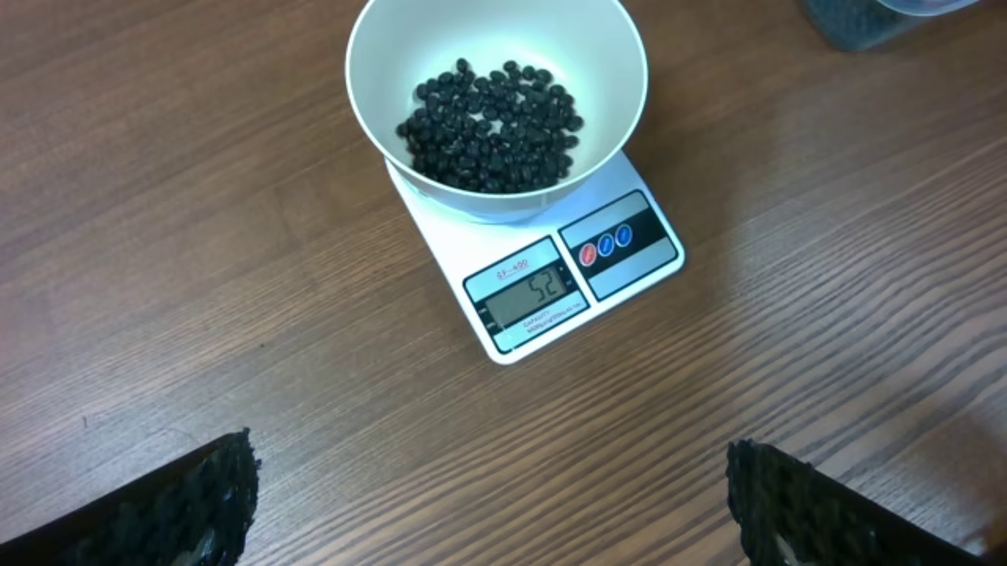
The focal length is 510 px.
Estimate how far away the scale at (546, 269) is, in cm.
35.3
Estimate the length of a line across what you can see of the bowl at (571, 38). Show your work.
Physical size: about 15.7 cm
Edge pixels: (354, 111), (642, 111)
Size in the image = 642 - 354 = 288 px
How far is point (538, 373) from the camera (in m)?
0.337
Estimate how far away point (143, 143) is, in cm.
36.9
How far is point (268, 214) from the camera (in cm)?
35.8
